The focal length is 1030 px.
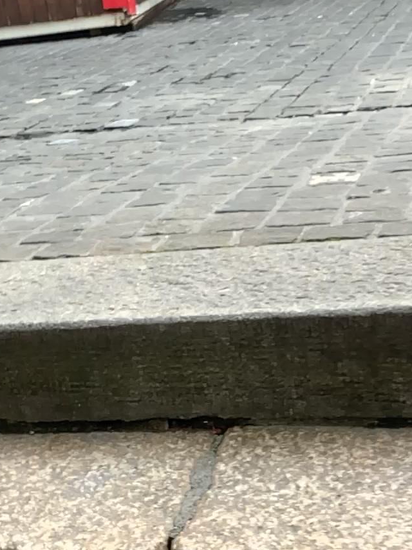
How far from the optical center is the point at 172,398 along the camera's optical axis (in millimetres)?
1396

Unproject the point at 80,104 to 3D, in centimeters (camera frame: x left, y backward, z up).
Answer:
(50, -412, 68)

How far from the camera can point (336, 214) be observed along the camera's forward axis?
5.92 ft

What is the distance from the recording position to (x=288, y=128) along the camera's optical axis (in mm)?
2989

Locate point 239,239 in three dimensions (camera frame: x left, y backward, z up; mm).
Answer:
(-56, -1707, 59)

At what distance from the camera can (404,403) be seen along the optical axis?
1318 mm

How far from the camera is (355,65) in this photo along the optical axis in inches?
162

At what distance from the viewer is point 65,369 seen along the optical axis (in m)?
1.42

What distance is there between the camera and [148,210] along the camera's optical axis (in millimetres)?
2035

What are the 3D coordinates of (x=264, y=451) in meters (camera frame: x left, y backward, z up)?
(-0.08, -1.33, -0.23)

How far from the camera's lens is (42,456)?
4.60ft

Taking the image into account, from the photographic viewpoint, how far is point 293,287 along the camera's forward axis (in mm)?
1438
